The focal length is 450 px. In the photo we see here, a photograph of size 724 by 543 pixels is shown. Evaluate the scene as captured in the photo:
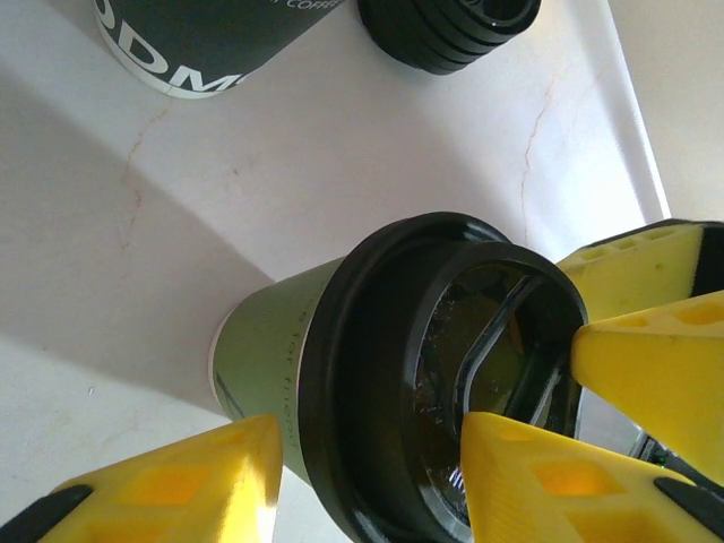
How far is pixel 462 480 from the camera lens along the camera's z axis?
9.7 centimetres

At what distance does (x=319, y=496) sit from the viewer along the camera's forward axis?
9.6 centimetres

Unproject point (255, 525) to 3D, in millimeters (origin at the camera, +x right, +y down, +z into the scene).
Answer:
(-18, 43, 75)

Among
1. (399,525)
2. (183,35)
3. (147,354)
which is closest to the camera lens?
(399,525)

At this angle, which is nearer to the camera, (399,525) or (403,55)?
(399,525)

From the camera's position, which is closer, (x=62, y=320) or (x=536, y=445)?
(x=536, y=445)

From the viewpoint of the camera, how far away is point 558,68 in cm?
39.9

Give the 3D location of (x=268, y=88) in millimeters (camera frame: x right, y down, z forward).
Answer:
(-45, -87, 213)

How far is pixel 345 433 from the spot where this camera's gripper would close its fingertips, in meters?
0.005

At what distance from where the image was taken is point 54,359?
0.494ft

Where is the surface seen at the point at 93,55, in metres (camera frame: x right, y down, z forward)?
(-0.103, -0.082, 0.168)

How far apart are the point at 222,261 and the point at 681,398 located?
0.163 m

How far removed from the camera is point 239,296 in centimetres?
19.3

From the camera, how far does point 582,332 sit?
11.6 centimetres

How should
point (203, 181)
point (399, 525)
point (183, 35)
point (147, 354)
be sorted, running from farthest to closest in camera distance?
1. point (203, 181)
2. point (147, 354)
3. point (183, 35)
4. point (399, 525)

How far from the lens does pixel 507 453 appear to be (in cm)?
7.2

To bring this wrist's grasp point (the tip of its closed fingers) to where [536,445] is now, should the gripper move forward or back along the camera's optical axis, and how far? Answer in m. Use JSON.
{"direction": "back", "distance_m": 0.019}

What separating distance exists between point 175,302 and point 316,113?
0.388ft

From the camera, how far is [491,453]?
7.3 centimetres

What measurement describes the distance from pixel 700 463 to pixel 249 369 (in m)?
0.119

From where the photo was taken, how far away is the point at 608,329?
11.0 cm

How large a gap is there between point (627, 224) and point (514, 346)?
40.6cm

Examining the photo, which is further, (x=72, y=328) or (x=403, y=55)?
(x=403, y=55)

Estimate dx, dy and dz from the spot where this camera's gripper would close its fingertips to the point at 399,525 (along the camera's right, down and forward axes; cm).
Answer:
(0.6, 2.0, 0.1)

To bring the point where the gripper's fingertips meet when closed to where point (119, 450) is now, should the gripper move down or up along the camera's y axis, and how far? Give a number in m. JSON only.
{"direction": "down", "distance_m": 0.030}

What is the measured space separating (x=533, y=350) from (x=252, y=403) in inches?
3.33

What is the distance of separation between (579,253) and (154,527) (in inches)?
6.71
